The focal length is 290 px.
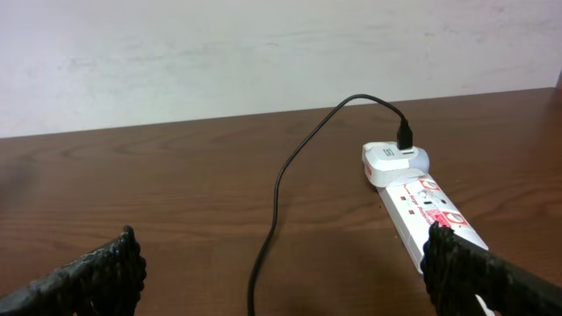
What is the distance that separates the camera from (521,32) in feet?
1.779

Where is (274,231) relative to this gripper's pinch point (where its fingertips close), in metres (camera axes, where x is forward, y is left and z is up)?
(0.236, 0.004, -0.052)

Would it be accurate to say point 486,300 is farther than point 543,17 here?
No

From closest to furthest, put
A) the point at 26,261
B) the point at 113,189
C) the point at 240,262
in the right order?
the point at 240,262 → the point at 26,261 → the point at 113,189

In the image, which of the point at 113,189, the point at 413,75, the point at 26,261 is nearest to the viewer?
the point at 26,261

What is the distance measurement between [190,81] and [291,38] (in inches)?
8.75

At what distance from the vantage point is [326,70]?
579 millimetres

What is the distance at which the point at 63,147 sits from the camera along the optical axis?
59.6cm

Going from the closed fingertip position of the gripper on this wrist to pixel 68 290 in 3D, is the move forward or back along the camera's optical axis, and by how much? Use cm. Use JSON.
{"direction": "back", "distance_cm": 2.8}

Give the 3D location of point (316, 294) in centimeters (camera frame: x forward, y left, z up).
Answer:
(26.0, -3.5, -12.7)

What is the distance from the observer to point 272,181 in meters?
0.412

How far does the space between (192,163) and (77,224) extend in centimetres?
17.9

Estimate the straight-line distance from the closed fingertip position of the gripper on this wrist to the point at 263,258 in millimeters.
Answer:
218

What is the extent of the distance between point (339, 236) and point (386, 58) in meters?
0.409

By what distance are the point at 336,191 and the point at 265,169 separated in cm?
11.8

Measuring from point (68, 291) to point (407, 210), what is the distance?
304 mm

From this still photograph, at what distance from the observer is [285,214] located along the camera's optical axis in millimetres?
353

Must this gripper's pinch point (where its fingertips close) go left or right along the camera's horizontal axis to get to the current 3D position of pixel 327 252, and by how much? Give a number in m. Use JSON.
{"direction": "right", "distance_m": 0.051}

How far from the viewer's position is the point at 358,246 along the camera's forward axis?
0.300 m

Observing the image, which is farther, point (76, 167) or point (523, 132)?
point (76, 167)

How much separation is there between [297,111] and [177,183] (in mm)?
295

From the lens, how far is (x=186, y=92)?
59.8 centimetres

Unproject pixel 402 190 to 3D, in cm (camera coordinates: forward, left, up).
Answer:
(32.8, -14.3, -4.0)

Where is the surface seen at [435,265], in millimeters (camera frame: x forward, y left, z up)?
(85, -47, -33)

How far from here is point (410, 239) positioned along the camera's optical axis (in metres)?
0.280

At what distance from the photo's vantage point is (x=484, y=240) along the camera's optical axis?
11.38 inches

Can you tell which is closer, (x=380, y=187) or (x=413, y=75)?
(x=380, y=187)
